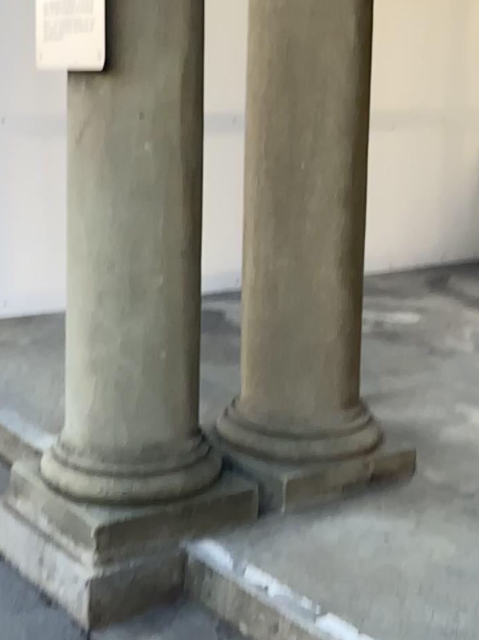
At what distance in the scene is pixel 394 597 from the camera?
2917 mm

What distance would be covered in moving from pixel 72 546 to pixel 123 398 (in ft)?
1.47

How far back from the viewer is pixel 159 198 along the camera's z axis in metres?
3.18

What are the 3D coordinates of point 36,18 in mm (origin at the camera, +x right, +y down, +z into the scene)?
(-608, -898, 3195)

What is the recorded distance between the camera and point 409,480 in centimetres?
367

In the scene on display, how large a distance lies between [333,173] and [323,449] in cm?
89

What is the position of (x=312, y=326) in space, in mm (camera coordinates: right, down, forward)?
(243, 20, 3663)

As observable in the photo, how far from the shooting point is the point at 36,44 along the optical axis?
320 centimetres

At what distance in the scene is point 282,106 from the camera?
3519 millimetres

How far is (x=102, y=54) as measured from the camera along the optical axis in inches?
120

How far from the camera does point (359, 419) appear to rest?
3.77 meters

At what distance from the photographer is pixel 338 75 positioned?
3.47 metres

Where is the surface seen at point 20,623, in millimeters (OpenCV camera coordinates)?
(-599, 827, 3067)

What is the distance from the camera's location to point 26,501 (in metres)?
3.49
